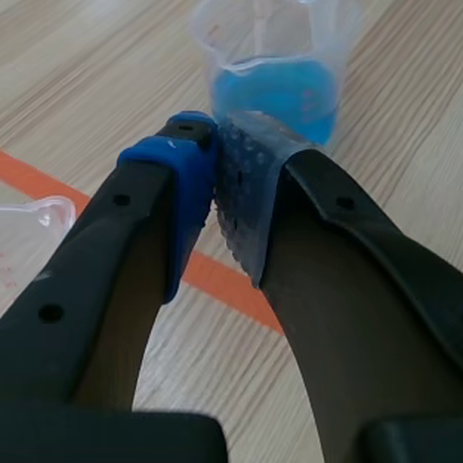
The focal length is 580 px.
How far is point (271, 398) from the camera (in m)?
0.252
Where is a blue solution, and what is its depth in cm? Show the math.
Position in the image: (295, 93)
Edges: (220, 76), (338, 109)
Size in the image = sqrt((338 - 220)^2 + (109 - 76)^2) = 123 px
Actual size ≈ 7.2 cm
Depth = focal length * actual size / size in the image = 580 * 7.2 / 123 = 34.0 cm
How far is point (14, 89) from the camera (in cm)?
46.4
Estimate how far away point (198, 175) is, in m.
0.103
